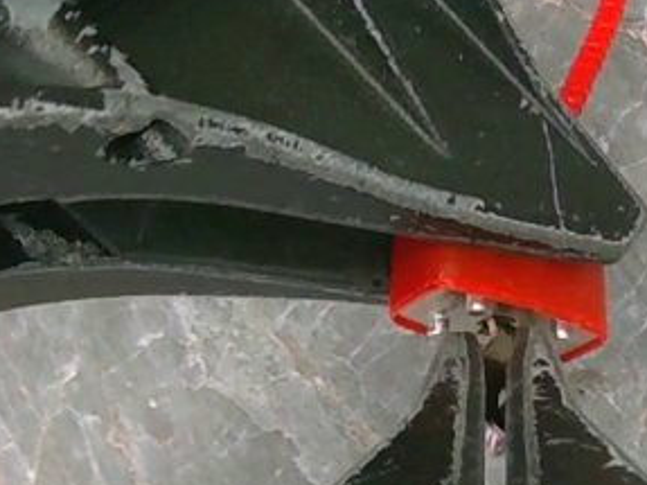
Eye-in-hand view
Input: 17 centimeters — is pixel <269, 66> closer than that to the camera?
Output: Yes.
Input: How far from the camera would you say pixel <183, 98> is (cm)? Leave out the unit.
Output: 12.2
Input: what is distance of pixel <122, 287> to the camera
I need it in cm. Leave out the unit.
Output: 14.8
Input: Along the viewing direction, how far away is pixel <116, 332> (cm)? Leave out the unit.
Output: 33.2
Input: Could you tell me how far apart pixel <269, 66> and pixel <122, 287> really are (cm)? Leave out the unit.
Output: 4.1
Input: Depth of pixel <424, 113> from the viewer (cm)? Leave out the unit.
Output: 13.5
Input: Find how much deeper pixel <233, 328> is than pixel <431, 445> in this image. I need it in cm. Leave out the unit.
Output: 20.2
